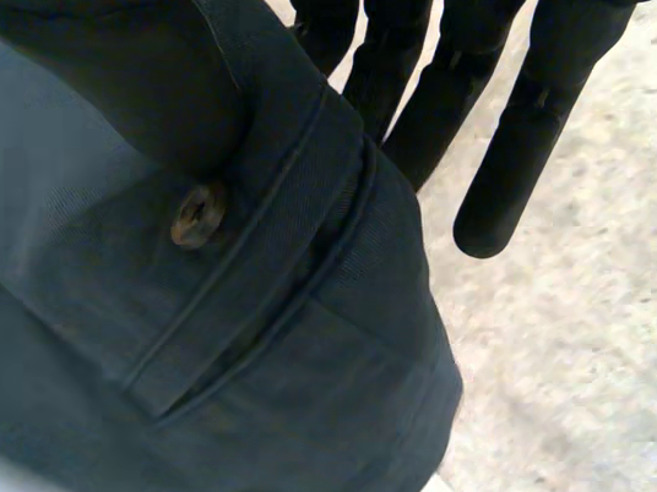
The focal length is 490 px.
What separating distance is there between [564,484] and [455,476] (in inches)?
5.67

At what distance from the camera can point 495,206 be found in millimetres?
123

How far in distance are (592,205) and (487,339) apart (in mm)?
224

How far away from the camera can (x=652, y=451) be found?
582 millimetres

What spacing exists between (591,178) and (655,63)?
0.152 meters

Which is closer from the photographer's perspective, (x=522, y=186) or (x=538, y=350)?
(x=522, y=186)

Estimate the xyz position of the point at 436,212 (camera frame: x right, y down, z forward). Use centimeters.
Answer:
(15.6, -4.9, 69.5)

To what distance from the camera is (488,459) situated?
0.671 meters

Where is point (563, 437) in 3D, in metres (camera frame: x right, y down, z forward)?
(0.307, 0.251, 0.627)

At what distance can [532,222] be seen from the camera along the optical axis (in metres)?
0.638

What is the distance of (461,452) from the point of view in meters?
0.688

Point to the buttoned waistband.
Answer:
[191,357]

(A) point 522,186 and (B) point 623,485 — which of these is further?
(B) point 623,485

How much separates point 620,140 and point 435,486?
522 mm

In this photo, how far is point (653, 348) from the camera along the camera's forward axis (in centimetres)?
58.0

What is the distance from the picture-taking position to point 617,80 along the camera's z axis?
23.22 inches

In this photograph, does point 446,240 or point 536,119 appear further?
point 446,240

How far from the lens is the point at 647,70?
57.5 cm
